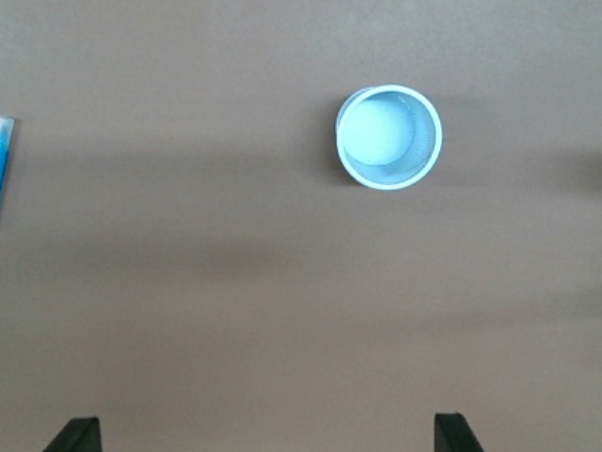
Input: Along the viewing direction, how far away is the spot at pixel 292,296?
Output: The camera is separated from the spot at pixel 292,296 by 24.6 inches.
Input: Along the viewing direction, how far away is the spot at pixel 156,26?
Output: The camera is separated from the spot at pixel 156,26 by 22.0 inches.
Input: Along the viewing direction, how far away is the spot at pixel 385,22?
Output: The camera is separated from the spot at pixel 385,22 by 21.6 inches.
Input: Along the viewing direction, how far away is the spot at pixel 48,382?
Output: The camera is separated from the spot at pixel 48,382 by 26.2 inches.
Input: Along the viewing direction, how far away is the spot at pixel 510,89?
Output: The camera is separated from the spot at pixel 510,89 by 22.0 inches.
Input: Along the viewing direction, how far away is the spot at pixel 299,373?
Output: The camera is separated from the spot at pixel 299,373 by 25.5 inches.
